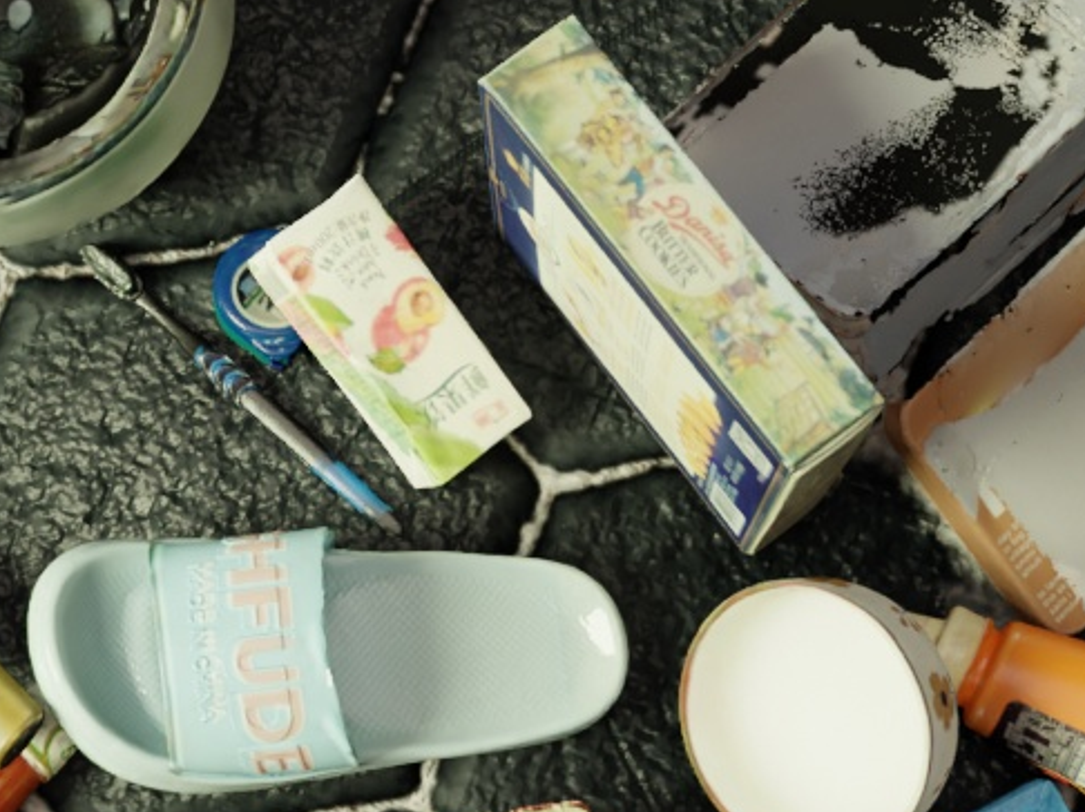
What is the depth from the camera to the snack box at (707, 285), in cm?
79.0
